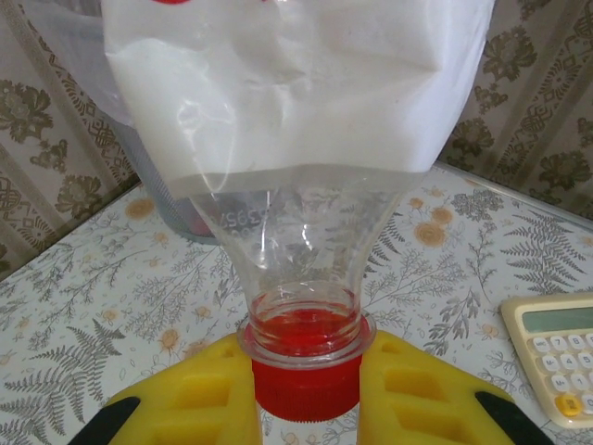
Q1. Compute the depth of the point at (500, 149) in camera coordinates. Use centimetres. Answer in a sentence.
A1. Measured from the camera, the point at (500, 149) is 57.5 centimetres away.

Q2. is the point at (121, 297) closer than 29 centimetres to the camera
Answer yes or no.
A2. No.

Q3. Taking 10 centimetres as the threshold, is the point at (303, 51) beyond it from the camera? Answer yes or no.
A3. No.

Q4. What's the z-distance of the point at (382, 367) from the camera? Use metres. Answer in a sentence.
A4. The point at (382, 367) lies at roughly 0.073 metres from the camera.

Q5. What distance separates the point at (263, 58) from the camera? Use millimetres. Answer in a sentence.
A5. The estimated depth of the point at (263, 58) from the camera is 58 millimetres.

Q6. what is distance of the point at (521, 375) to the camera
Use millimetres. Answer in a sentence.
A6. Measured from the camera, the point at (521, 375) is 370 millimetres away.

